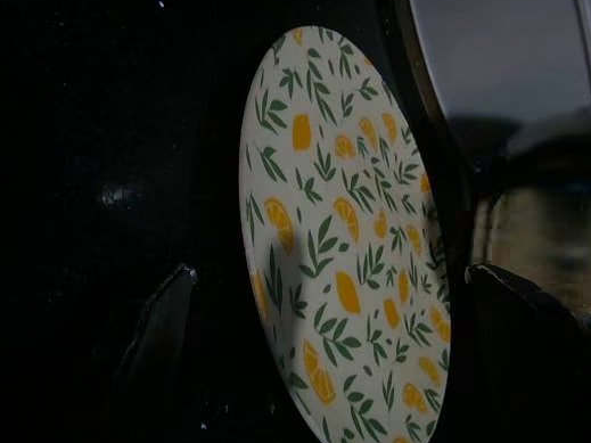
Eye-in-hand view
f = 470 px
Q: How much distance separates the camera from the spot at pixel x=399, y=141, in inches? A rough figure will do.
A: 11
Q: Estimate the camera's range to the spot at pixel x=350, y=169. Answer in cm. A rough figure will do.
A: 22
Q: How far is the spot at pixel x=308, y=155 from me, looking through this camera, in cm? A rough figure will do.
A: 19
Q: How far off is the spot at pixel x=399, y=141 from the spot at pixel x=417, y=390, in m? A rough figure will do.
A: 0.14
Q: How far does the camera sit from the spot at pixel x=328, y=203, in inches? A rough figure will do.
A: 8
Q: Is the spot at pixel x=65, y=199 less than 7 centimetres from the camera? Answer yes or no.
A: No.
